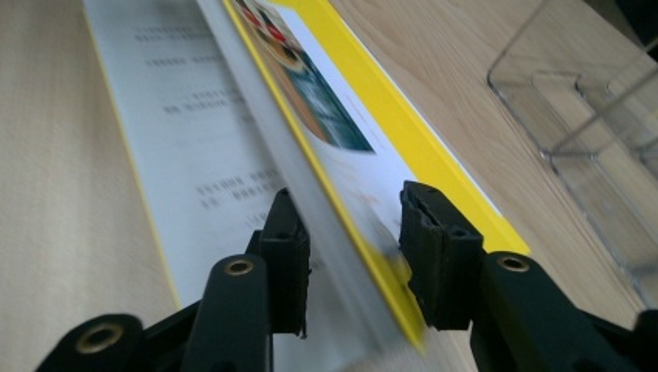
point x=179, y=285 distance from point x=24, y=290 (centimeters) = 4.7
point x=55, y=47 / point x=486, y=183 distance (centimeters) = 24.0
farther from lens, point x=374, y=48 or point x=55, y=47 = point x=374, y=48
distance from camera to point x=81, y=117 (centimeters) = 14.9
point x=24, y=290 distance to camera (centimeters) = 10.9
point x=486, y=183 z-depth (centimeters) = 19.4
sensor-to-point x=179, y=285 distance (centimeters) = 12.0
